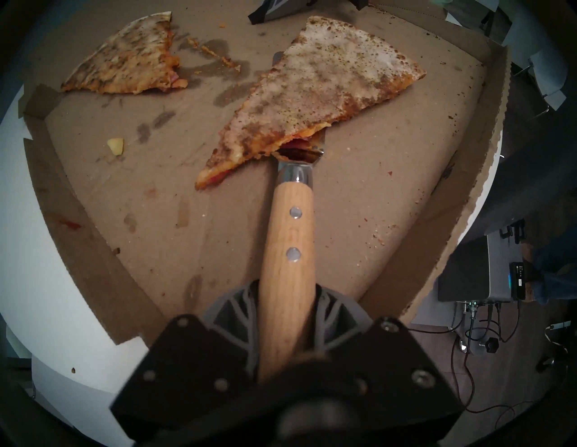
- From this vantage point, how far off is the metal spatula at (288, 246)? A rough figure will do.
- ~109 mm
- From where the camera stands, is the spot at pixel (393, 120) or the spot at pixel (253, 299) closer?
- the spot at pixel (253, 299)
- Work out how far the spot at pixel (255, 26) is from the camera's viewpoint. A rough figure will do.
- ~225 mm
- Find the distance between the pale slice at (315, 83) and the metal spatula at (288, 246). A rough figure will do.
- ~135 mm
